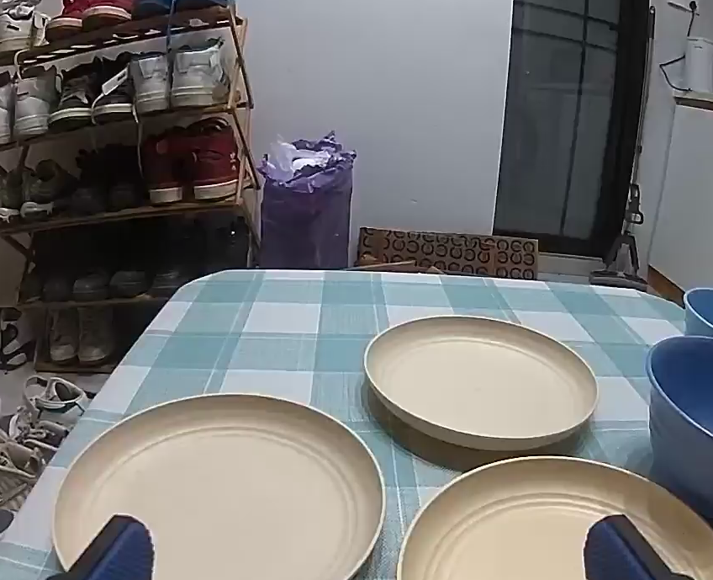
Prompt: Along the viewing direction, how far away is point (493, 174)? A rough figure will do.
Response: about 1.33m

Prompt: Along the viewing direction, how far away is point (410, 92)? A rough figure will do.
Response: about 1.25m

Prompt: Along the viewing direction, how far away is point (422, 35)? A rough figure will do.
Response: about 1.19m

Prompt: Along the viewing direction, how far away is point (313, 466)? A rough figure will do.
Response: about 0.32m

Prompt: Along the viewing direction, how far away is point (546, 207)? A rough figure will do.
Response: about 2.05m

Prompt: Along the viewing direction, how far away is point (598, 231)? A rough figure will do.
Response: about 2.06m

